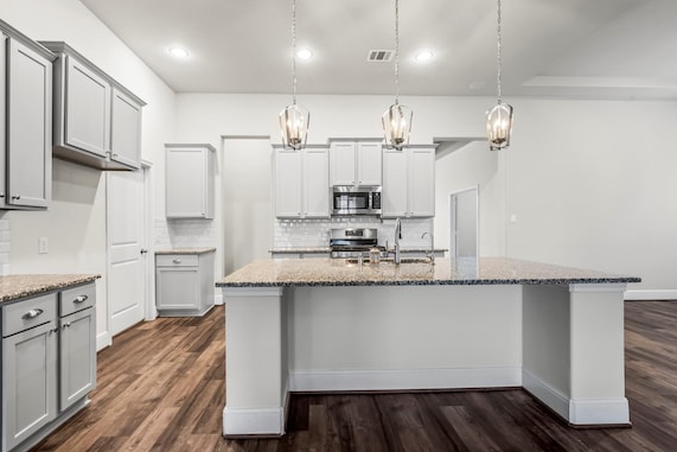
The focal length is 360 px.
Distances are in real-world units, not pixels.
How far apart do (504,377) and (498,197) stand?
384cm

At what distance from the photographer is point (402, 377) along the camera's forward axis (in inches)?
104

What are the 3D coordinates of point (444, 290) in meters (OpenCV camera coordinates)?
(0.77, 0.47, 2.65)

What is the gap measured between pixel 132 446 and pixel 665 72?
7.50 metres

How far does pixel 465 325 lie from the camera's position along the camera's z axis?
8.72 feet

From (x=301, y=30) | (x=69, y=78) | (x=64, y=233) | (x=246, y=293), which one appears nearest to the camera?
(x=246, y=293)

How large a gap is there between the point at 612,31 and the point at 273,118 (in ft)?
14.0

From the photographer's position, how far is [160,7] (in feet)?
10.9

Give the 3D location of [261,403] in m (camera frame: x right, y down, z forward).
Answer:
(-0.46, 1.05, 2.05)

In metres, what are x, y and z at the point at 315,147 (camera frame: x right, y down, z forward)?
(-0.34, -1.15, 5.23)

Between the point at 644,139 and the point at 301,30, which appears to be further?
the point at 644,139

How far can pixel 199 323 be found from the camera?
4.47 meters

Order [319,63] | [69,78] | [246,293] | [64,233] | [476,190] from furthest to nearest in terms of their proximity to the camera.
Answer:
[476,190] → [319,63] → [64,233] → [69,78] → [246,293]

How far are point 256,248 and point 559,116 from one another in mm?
5588

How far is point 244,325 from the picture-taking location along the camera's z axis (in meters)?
2.06

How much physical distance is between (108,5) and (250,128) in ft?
7.86

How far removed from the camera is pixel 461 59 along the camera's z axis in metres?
4.52

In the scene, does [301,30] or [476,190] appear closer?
[301,30]

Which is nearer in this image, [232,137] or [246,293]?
[246,293]

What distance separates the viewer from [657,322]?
460 cm

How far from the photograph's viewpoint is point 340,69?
184 inches

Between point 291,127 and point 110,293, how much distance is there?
2904 mm

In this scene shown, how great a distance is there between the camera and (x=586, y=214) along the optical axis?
584cm
